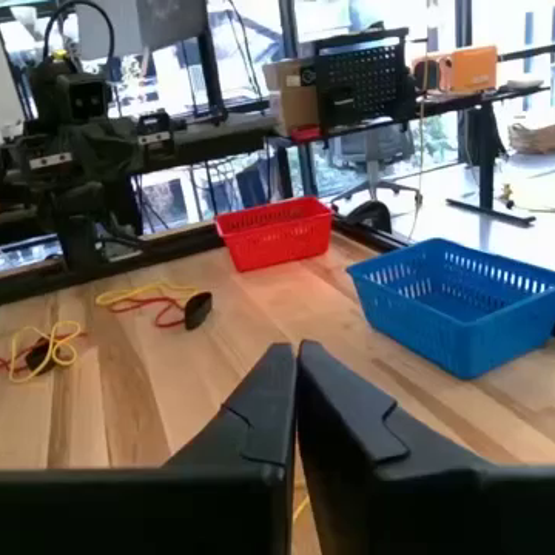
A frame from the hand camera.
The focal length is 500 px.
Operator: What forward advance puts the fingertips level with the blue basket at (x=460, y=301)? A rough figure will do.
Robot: 0.35m
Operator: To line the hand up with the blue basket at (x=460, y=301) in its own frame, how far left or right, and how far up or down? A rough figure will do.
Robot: right by 0.19m, down by 0.13m
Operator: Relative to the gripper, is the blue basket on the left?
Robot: no
